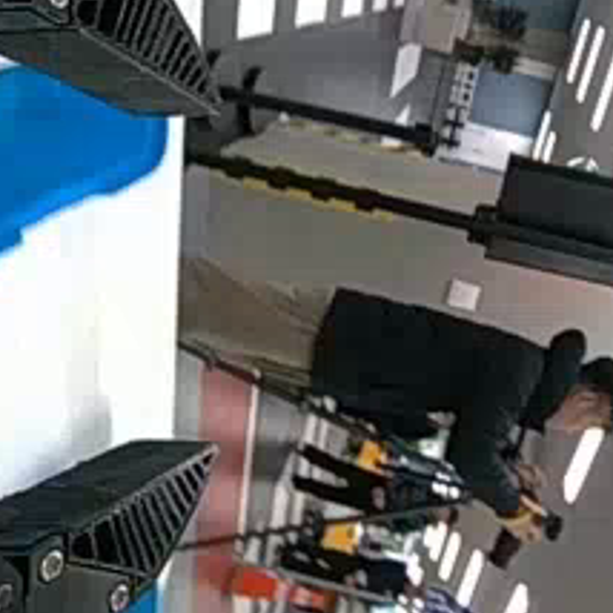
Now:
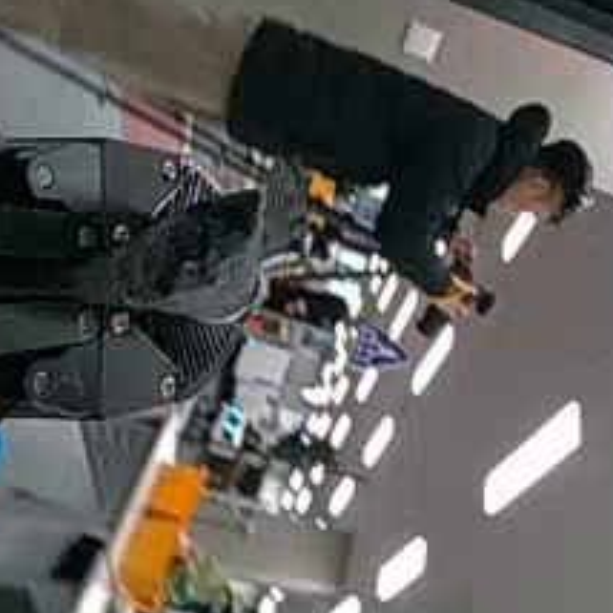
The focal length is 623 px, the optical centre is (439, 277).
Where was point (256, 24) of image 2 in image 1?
[332, 293]
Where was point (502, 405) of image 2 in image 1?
out of view
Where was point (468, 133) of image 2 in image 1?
[516, 361]
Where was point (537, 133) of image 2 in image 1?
[576, 352]
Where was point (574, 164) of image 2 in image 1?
out of view
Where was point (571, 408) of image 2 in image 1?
out of view
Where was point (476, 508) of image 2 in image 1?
out of view
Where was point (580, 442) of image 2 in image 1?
out of view
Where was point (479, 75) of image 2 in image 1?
[517, 317]
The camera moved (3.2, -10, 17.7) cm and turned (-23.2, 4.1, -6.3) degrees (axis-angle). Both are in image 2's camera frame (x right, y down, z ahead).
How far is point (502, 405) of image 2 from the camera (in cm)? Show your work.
Match in image 1: out of view, so can't triangulate
Depth ~ 470.2 cm
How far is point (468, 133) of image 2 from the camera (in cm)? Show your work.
Match in image 1: (516, 361)
Lens distortion: small
Corrected for the turn = (516, 361) rotated by (23.2, -4.1, 6.3) degrees = (476, 110)
Shift in y = 110 - 133 = -23 px
Pixels from centre = 110 - 277 = -167 px
Depth = (focal length * move down - pixels from centre * move ahead) / shift = (623 * (-10) - (-167) * 17.7) / (-23) = (-6230 - (-2955.9)) / (-23) = -3274.1 / (-23) = 142.4 cm
